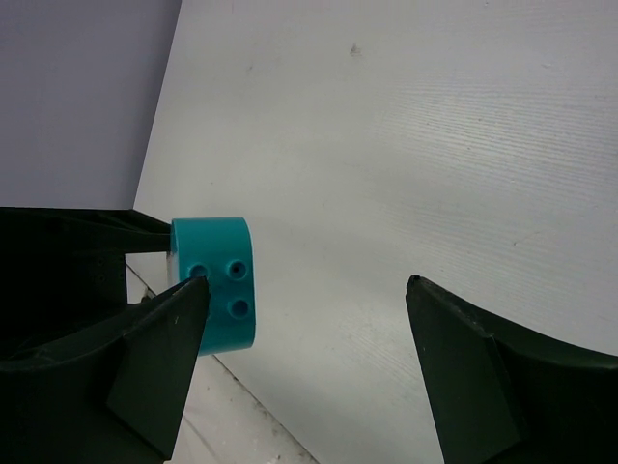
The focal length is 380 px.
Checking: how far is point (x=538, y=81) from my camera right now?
29.7 centimeters
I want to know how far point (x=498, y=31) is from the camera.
32.1 centimeters
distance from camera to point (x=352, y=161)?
41.4 centimeters
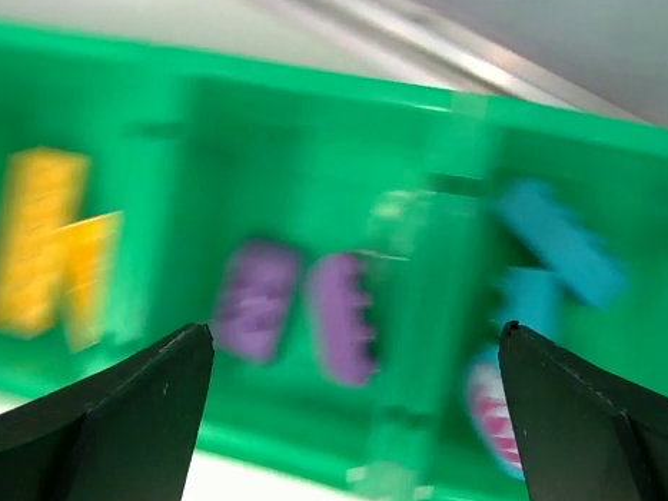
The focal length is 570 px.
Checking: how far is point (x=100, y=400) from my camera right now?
9.4 centimeters
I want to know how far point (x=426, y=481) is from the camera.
23.6 centimeters
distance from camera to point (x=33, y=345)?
29.9 centimeters
